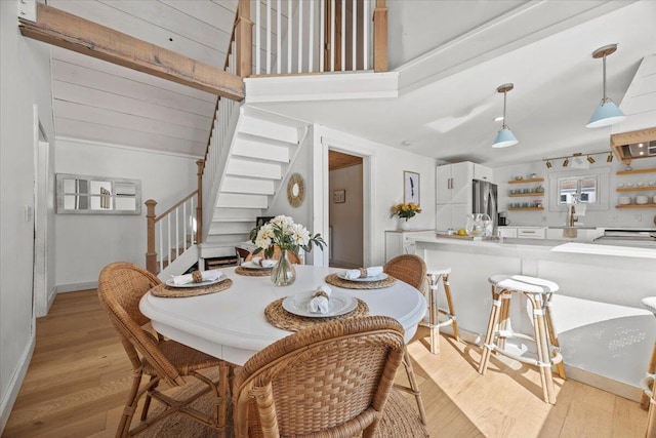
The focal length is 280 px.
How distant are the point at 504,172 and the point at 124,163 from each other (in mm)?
6897

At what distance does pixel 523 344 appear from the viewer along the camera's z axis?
213 centimetres

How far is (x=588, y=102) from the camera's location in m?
2.69

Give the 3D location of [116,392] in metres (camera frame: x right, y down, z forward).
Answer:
(-1.32, 1.08, 1.78)

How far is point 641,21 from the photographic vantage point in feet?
5.11

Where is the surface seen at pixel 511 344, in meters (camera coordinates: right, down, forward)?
(1.41, 0.96, 2.18)

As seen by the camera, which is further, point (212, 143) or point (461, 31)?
point (212, 143)

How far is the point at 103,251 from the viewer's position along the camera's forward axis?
4.29 m

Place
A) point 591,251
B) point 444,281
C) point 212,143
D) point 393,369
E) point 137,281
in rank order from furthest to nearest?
point 212,143 → point 444,281 → point 591,251 → point 137,281 → point 393,369

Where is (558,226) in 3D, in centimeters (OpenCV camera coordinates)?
(413, 13, 511)

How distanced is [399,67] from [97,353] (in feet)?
11.1

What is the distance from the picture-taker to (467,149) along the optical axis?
4.43 meters

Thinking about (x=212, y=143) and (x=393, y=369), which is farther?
(x=212, y=143)

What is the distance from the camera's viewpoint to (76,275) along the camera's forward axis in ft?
13.5

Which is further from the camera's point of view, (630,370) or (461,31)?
(461,31)

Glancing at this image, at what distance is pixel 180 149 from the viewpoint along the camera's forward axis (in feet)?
16.0

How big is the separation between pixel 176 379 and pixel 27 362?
1806mm

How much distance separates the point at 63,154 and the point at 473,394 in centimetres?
552

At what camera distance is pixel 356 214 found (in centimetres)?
585

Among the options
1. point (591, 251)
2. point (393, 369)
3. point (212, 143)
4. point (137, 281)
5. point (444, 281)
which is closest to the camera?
point (393, 369)

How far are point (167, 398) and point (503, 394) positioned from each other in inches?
73.9

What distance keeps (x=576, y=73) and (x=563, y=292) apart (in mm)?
1640

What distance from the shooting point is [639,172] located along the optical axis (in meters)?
4.32
